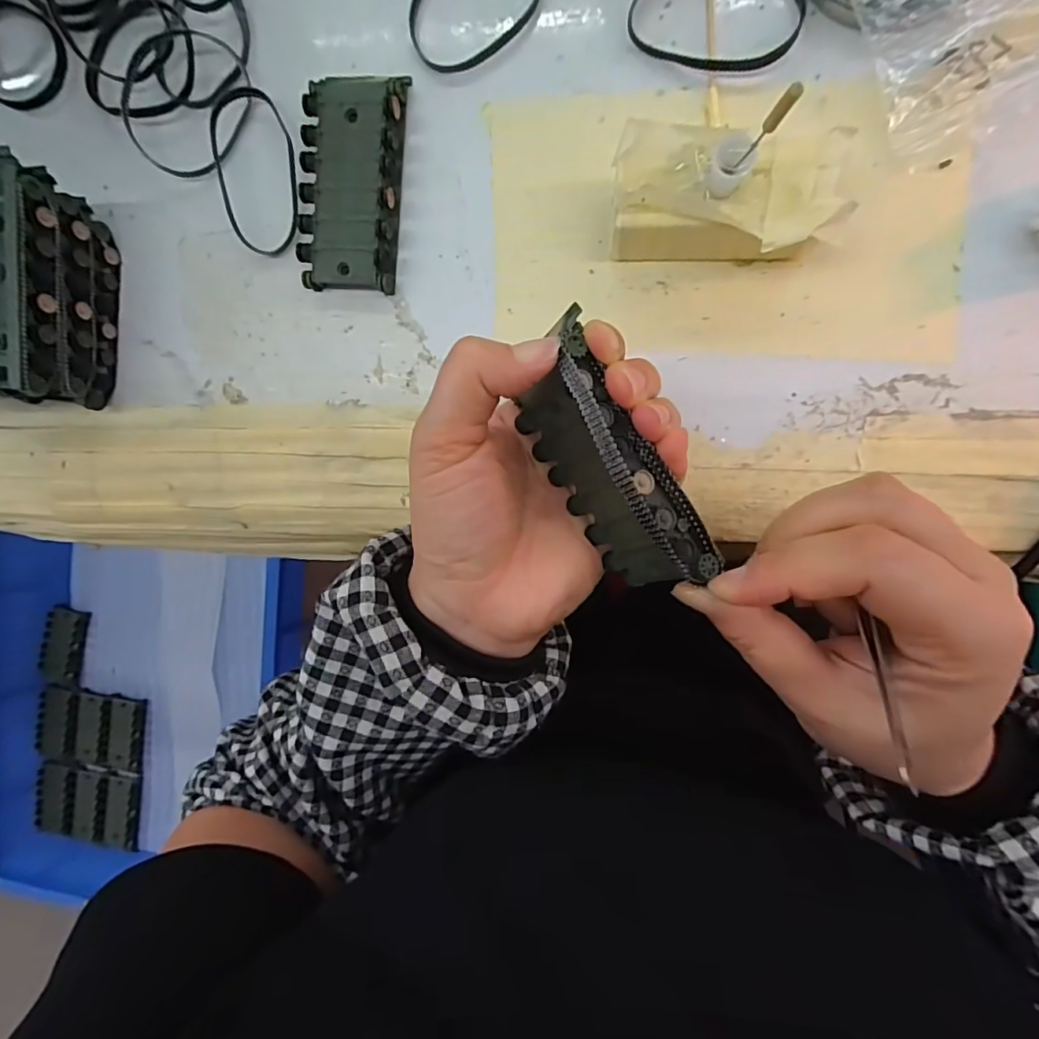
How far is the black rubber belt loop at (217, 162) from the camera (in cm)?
24.7
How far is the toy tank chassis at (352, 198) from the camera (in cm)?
24.1
